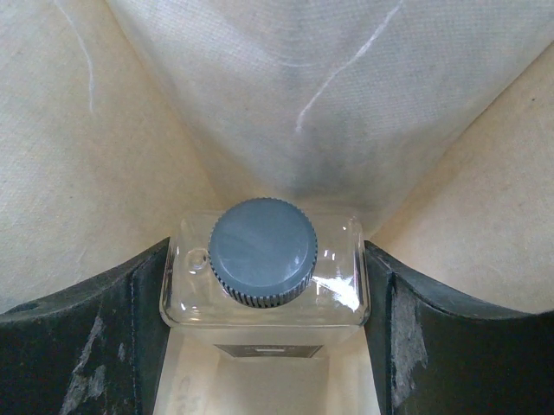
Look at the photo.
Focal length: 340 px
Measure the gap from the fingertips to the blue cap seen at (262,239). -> 4.9 centimetres.
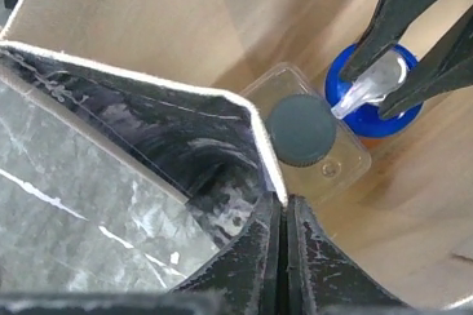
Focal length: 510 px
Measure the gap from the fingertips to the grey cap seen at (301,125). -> 10.1 centimetres.
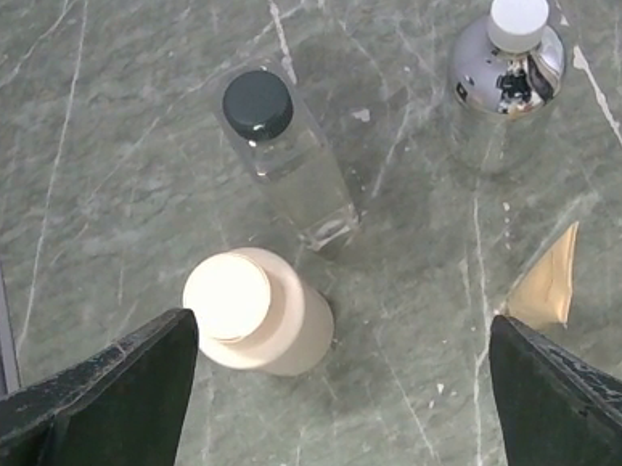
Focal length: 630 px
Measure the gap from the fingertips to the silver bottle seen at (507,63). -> 26.3 centimetres.
